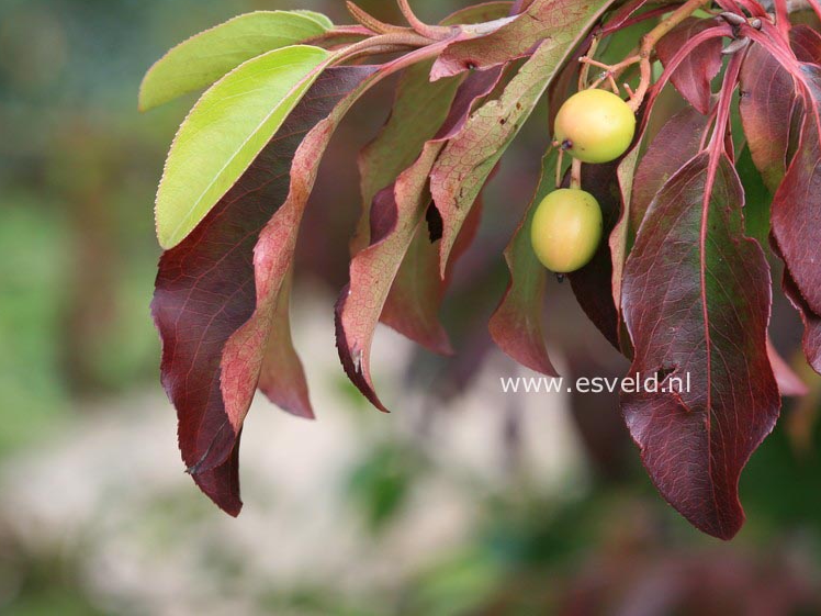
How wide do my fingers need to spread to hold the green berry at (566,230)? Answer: 0.011 m
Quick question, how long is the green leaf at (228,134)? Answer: 0.035 m
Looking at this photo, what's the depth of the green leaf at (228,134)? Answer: 0.252 m
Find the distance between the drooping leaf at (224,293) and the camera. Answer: 0.267 m
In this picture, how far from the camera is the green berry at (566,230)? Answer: 0.263 m
